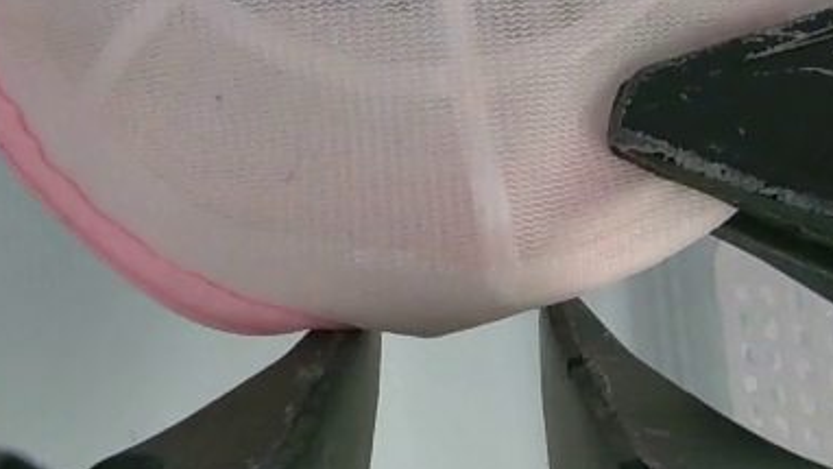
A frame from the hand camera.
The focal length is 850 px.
How far is it from the fingertips to the bag seen at column 395, row 5?
A. 0.064 m B. 0.032 m C. 0.126 m
Answer: A.
